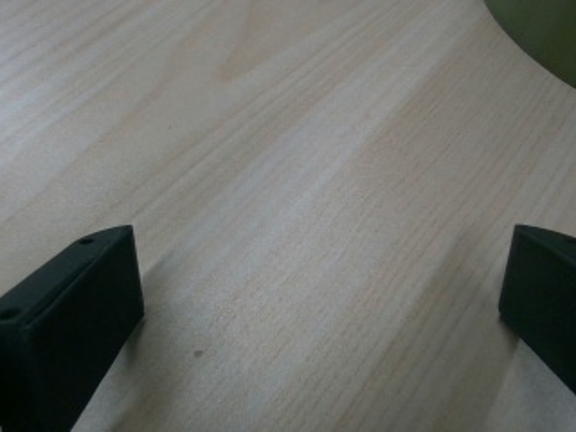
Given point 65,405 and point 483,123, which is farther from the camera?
point 483,123

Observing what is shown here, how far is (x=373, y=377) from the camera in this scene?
0.302ft

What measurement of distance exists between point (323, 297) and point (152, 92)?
0.295 ft

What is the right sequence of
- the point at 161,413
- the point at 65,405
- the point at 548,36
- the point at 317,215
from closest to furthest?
the point at 65,405
the point at 161,413
the point at 317,215
the point at 548,36

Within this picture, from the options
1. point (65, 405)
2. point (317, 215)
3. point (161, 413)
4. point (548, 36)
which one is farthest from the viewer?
point (548, 36)

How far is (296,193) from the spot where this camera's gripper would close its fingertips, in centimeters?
1.6

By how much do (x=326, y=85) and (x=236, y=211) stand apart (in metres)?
0.06

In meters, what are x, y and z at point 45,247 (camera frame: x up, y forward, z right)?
(-0.009, 0.107, -0.066)

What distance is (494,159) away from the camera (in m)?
0.12

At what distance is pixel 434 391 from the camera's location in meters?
0.09

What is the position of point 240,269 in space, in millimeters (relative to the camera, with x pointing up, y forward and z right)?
(-14, 104, -13)

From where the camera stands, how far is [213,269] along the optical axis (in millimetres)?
104

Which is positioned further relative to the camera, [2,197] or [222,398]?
[2,197]

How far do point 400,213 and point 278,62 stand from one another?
0.07m

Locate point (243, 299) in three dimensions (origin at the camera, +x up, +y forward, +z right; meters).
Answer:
(-0.021, 0.100, -0.011)

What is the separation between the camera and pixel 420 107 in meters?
0.13

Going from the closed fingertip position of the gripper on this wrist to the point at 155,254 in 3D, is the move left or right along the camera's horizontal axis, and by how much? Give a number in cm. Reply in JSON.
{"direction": "left", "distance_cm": 4.6}

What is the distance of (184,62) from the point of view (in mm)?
140

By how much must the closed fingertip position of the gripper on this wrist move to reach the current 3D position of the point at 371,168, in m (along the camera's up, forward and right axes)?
(0.022, 0.006, 0.015)

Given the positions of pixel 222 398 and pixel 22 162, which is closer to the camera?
pixel 222 398

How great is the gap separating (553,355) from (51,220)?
0.413ft

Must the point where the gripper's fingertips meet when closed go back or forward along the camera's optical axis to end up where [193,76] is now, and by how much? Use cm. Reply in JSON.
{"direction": "forward", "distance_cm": 2.3}

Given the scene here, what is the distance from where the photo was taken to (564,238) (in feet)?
0.25

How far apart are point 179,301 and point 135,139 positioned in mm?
56

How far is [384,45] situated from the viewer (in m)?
0.14

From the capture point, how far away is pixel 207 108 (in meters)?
0.13

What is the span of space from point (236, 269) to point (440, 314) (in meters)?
0.05
